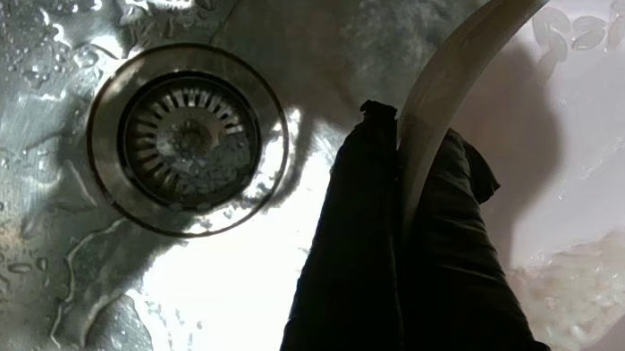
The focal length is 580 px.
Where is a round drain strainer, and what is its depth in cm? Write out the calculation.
Location: (188, 142)
Endpoints: (89, 147), (286, 133)
Size in the image = sqrt((286 - 89)**2 + (147 - 133)**2) = 197 px
True size ~ 11.2 cm
Distance from the camera = focal length * true size / size in the image = 580 * 11.2 / 197 = 33.0 cm
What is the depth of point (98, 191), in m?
0.333
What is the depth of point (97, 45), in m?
0.317
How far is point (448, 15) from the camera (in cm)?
35.6
